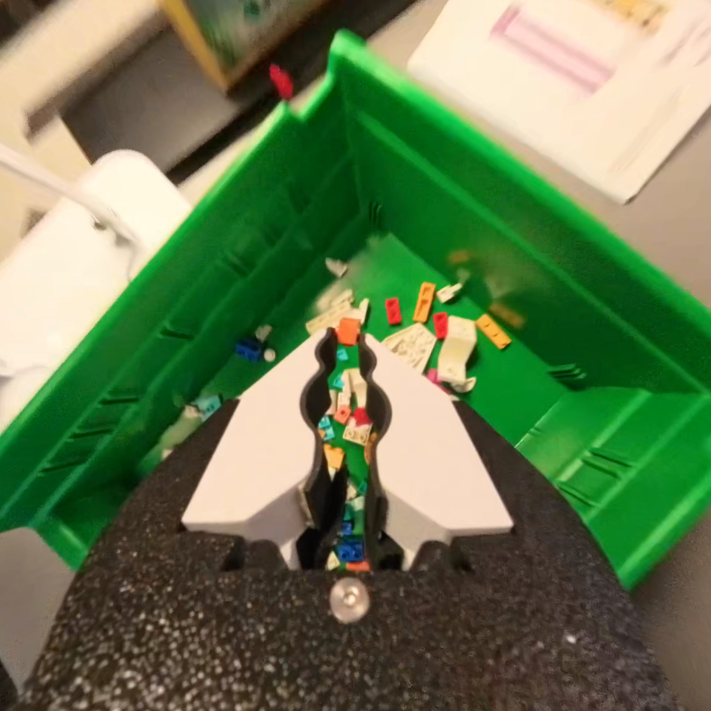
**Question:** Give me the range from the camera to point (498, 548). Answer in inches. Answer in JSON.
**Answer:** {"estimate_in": 2.3}

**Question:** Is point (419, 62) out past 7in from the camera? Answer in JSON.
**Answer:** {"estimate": true}

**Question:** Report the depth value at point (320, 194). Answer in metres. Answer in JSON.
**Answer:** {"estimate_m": 0.186}

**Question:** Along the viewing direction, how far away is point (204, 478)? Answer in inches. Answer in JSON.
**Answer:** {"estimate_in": 2.8}

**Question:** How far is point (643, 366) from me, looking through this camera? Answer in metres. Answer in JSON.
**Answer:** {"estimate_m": 0.154}

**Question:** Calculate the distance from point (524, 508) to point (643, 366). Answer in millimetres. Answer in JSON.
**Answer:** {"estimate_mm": 133}

